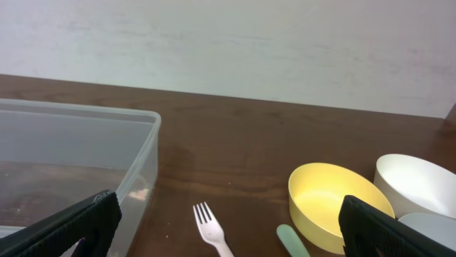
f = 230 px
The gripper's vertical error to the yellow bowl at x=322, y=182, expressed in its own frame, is 13.9 cm down.
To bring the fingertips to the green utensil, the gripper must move 7.7 cm right, 16.1 cm down and 11.6 cm forward.
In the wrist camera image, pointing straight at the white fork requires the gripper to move down.
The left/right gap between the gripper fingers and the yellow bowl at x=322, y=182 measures 13.8 cm right.
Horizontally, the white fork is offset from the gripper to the left.
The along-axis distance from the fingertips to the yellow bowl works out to 19.9 cm.
